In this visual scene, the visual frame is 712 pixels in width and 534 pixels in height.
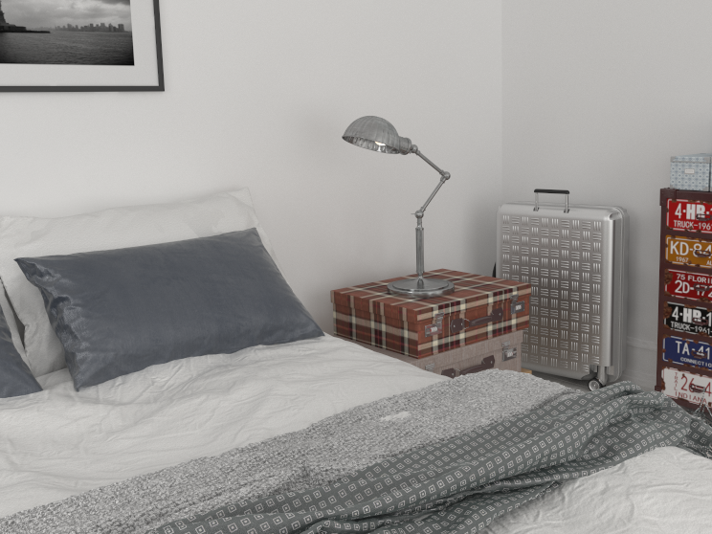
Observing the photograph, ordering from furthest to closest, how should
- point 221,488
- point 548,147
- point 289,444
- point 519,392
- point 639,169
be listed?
point 548,147 > point 639,169 > point 519,392 > point 289,444 > point 221,488

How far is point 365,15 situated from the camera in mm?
3650

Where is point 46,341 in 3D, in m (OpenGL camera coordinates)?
(-0.90, -0.22, -2.50)

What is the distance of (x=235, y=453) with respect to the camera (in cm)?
181

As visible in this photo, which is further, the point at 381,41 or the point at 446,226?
the point at 446,226

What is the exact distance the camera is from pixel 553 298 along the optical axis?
12.6ft

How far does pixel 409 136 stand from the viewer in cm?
390

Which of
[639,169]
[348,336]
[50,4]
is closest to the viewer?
[50,4]

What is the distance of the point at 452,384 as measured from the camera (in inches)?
85.5

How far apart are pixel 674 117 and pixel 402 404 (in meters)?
2.18

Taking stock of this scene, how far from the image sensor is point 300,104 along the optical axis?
3490 millimetres

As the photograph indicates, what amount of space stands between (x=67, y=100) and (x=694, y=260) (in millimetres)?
2394

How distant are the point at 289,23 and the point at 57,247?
1.37 metres

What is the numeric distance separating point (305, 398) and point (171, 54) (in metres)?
1.58

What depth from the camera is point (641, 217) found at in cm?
375

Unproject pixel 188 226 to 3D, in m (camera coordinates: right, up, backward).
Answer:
(-0.57, 0.14, -2.90)

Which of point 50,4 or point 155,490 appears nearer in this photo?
point 155,490

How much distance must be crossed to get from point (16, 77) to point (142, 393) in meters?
1.18

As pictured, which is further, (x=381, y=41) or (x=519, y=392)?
(x=381, y=41)

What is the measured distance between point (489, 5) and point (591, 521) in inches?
123

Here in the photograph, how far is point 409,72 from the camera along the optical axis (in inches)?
152

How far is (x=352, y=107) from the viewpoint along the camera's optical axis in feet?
12.0

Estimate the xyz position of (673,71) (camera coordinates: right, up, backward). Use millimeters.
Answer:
(1342, 827, -3536)
